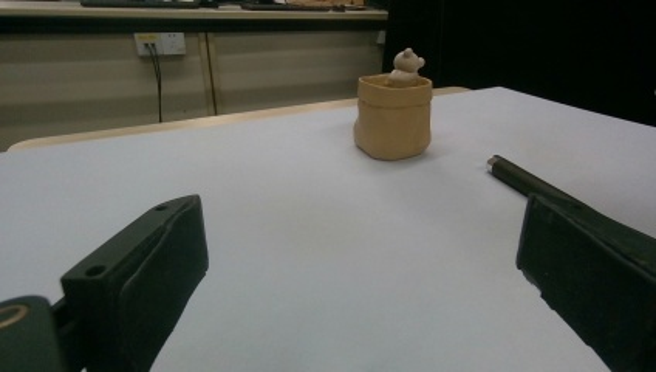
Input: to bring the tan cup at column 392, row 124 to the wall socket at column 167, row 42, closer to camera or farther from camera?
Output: farther
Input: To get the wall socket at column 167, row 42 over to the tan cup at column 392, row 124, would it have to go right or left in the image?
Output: right
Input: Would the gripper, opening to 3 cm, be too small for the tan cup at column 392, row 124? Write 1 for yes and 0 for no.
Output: 1
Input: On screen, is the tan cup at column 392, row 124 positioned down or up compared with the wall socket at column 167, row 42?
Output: down
